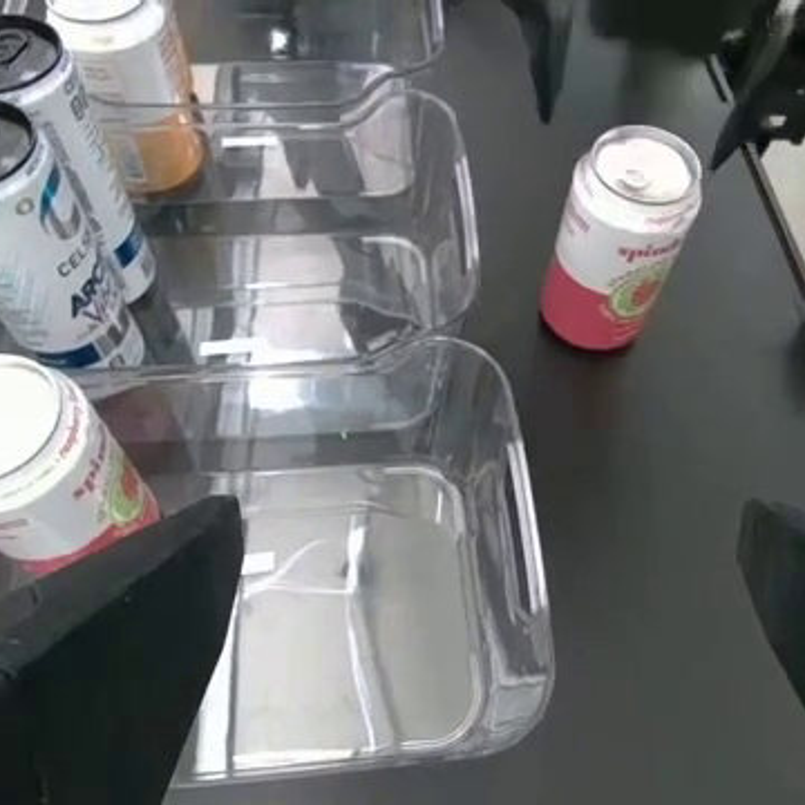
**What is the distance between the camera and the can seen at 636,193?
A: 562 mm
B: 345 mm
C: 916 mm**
B: 345 mm

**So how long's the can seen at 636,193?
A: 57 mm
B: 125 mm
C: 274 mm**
B: 125 mm

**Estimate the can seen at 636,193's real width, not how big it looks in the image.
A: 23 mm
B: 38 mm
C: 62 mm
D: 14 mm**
C: 62 mm

